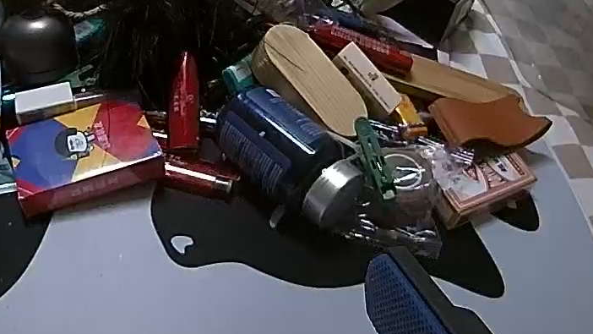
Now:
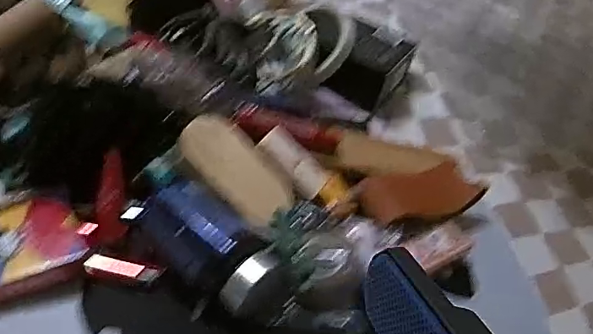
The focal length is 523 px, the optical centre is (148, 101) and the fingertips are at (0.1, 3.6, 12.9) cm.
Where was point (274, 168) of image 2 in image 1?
[353, 80]
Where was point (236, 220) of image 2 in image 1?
[318, 127]
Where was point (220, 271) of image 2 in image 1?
[300, 179]
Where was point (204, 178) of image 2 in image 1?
[283, 86]
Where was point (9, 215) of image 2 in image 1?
[78, 116]
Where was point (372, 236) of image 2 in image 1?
[444, 157]
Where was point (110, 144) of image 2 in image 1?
[183, 50]
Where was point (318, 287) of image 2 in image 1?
[397, 201]
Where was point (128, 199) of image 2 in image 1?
[203, 105]
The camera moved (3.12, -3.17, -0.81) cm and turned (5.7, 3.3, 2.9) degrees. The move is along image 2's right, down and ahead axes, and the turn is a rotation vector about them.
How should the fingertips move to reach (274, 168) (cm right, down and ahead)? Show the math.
Same point in image 1: (353, 80)
Lens distortion: too large to triangulate
Depth by eye ~ 35.5 cm
Right of the camera ~ 8.8 cm
Down from the camera ~ 4.7 cm
Offset = (right, down, depth) - fingertips = (8.8, 4.7, 35.5) - (0.1, 3.6, 12.9) = (8.7, 1.1, 22.6) cm
Between the fingers? no
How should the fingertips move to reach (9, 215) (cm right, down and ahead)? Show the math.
Same point in image 1: (78, 116)
Lens distortion: too large to triangulate
Depth by eye ~ 33.7 cm
Right of the camera ~ -9.3 cm
Down from the camera ~ 7.6 cm
Offset = (right, down, depth) - fingertips = (-9.3, 7.6, 33.7) - (0.1, 3.6, 12.9) = (-9.4, 4.0, 20.8) cm
Between the fingers? no
